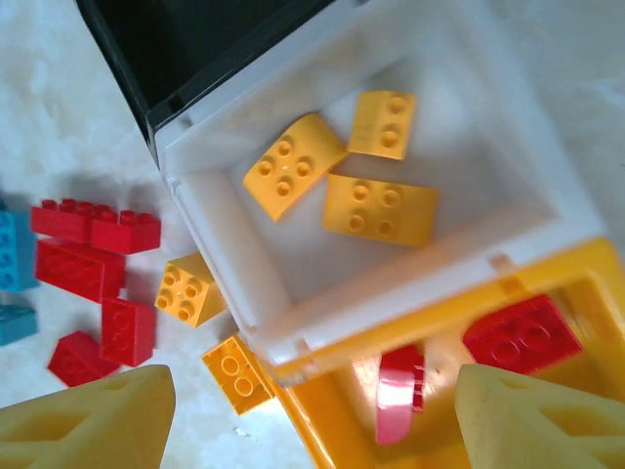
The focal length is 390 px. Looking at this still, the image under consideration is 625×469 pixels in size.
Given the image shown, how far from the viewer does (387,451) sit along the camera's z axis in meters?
0.249

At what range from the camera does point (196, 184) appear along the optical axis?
0.221 m

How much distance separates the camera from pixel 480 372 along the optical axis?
83 millimetres

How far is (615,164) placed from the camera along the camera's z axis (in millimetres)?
192

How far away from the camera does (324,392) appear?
0.237 m

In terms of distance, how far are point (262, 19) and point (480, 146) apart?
14.8 centimetres

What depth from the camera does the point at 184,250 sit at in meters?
0.274

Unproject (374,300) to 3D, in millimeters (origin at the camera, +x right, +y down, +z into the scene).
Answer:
(26, 25, 159)

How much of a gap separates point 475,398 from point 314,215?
0.545 ft

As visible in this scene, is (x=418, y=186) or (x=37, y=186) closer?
(x=418, y=186)

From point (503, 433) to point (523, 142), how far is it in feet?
0.338

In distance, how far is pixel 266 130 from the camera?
0.696 ft

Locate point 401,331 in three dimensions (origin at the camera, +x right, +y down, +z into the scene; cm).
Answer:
(3.6, 3.8, 15.5)

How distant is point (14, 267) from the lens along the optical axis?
0.300 metres

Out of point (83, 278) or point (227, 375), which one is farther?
point (83, 278)

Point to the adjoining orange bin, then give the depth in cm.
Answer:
(322, 441), 21.5 cm

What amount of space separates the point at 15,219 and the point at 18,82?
0.350ft

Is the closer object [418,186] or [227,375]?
[418,186]
